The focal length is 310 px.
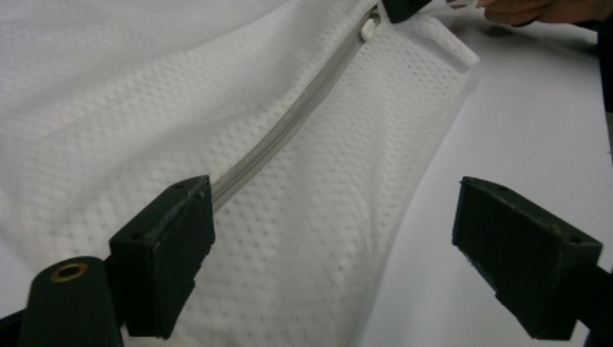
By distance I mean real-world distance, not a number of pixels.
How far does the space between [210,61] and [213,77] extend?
0.020m

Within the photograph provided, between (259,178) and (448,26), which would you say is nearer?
(259,178)

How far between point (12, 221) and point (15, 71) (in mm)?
115

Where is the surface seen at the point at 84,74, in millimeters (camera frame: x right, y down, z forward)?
(-148, -66, 207)

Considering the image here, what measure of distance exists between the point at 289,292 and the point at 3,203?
14.6 cm

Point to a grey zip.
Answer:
(289, 136)

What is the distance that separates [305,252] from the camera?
0.146m

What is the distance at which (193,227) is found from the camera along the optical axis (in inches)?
3.16

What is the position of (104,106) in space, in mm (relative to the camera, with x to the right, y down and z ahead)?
(-124, -41, 191)

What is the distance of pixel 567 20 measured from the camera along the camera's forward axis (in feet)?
0.868

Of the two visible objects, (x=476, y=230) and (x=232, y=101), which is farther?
(x=232, y=101)

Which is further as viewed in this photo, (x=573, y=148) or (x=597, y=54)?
(x=597, y=54)

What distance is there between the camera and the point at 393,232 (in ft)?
0.520

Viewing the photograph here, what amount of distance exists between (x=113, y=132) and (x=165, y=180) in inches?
2.49

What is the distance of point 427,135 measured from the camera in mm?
210

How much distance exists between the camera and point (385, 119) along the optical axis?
21.0 cm

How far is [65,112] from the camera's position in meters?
0.187

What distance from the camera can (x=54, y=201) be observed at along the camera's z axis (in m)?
0.152
